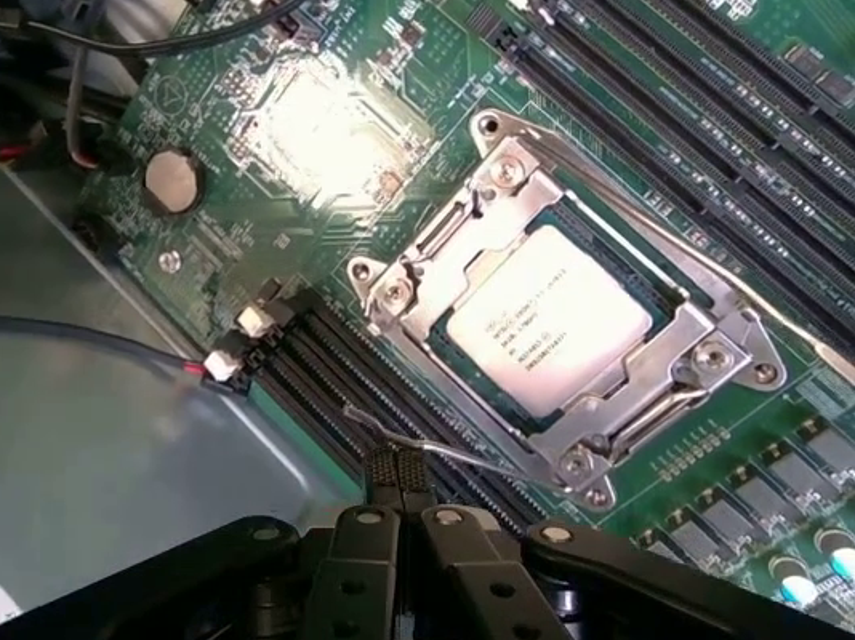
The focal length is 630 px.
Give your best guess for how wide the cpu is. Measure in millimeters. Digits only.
42
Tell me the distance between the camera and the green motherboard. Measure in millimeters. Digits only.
145
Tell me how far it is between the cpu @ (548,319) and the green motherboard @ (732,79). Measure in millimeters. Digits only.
71
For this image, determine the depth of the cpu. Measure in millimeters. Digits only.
165
